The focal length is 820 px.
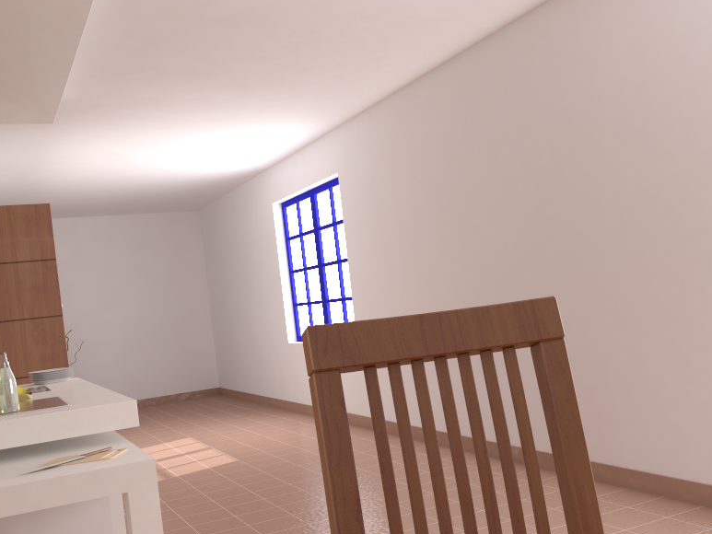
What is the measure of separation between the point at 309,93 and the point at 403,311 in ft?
5.53

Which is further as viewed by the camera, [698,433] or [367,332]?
[698,433]

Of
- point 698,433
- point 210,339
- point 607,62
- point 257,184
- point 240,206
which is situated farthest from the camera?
point 210,339

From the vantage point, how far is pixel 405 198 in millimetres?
5809

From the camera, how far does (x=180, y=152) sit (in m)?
7.12

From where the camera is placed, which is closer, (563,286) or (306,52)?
(563,286)

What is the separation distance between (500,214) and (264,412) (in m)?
4.64

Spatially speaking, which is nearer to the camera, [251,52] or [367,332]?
[367,332]

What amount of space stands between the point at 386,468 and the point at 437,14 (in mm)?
3667

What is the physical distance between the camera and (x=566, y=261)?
4.26 meters

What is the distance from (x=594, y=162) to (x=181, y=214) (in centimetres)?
787

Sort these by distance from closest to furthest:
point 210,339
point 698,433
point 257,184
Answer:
point 698,433 < point 257,184 < point 210,339

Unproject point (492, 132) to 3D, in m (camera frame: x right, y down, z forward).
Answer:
(0.80, -0.79, 4.78)

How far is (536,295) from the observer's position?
14.8 feet

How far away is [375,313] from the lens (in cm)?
643

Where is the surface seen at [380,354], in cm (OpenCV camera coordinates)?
(3, 11, 98)

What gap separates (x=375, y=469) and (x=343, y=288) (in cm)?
241

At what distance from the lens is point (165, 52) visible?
4427 millimetres

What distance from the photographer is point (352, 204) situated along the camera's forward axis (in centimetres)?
664

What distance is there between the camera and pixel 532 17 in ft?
14.3

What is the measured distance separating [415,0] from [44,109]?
2233 mm

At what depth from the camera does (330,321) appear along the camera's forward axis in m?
7.58

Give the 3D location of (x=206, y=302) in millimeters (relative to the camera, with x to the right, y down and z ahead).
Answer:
(-2005, 481, 11083)
